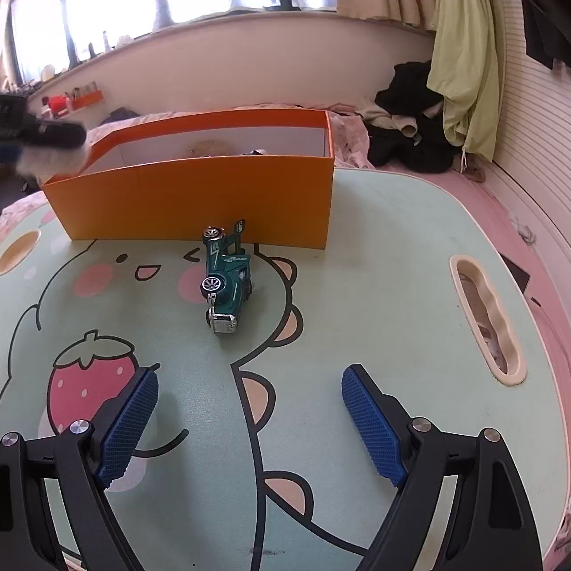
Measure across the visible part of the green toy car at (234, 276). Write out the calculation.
Real span ≈ 2.5 cm
Edge pixels: (204, 278), (251, 275)
Apparent span = √((251 - 204)² + (278 - 275)²) = 47 px
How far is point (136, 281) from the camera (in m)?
0.178
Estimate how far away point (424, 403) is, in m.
0.106
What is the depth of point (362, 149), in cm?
71.6
